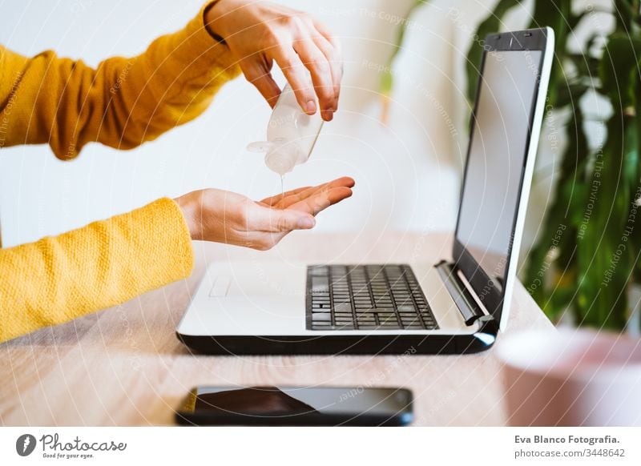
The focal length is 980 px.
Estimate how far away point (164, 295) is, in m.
0.878
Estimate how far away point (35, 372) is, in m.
0.735
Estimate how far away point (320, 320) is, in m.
0.769
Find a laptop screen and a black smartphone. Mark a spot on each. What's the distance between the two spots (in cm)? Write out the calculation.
Laptop screen: at (497, 168), depth ≈ 82.2 cm
Black smartphone: at (297, 406), depth ≈ 70.3 cm
Gap in the image plane ≈ 24.3 cm
Depth gap = 82.2 - 70.3 = 11.9 cm
Total distance = sqrt(gap in the image plane^2 + depth gap^2) = sqrt(24.3^2 + 11.9^2) = 27.1 cm
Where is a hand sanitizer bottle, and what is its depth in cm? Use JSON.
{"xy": [288, 134], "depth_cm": 84.5}
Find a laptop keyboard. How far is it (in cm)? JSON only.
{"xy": [366, 298], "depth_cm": 81.8}
